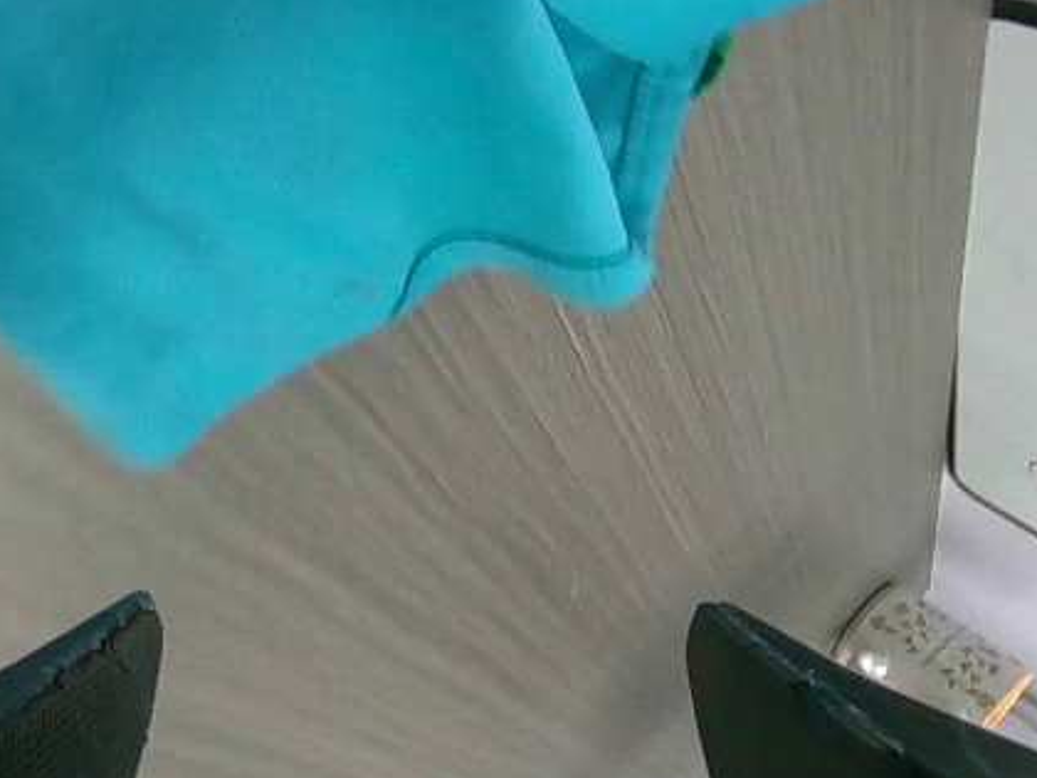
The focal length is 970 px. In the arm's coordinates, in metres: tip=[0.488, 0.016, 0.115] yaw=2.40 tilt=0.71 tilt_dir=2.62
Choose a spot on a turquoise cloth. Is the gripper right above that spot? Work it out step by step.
Turquoise cloth: at (186, 139)
Spot straight below the gripper: (184, 390)
Offset right in the image ≈ 0.010 m
Offset up in the image ≈ 0.047 m
Image right, in the arm's axes = (cos(yaw), sin(yaw)) = (cos(2.40), sin(2.40)) = (-0.737, 0.675)
Image up, in the arm's axes = (-sin(yaw), cos(yaw)) = (-0.675, -0.737)
Move = offset right × image right + offset up × image up = 0.010 × (-0.737, 0.675) + 0.047 × (-0.675, -0.737) = (-0.039, -0.028) m
Target = tip + move = (0.488, 0.016) + (-0.039, -0.028) = (0.449, -0.012) m
Length of the move = √((-0.039)² + (-0.028)²) = 0.048 m
Lined up (within 0.02 m)? 0.048 ≥ 0.02, so no
